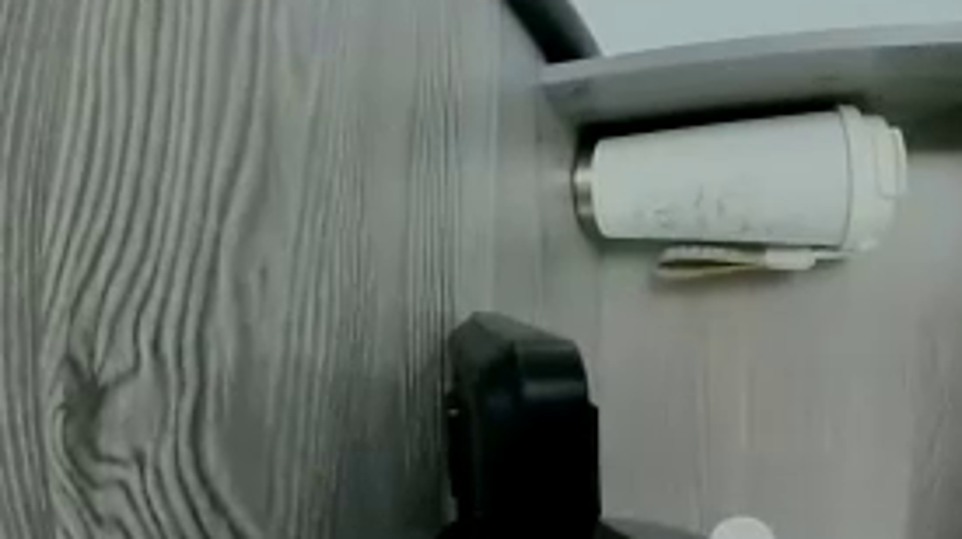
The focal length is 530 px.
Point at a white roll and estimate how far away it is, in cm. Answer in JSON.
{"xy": [820, 180], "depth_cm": 26.7}
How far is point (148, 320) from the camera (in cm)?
9.1
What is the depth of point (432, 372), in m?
0.185
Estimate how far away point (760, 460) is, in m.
0.349
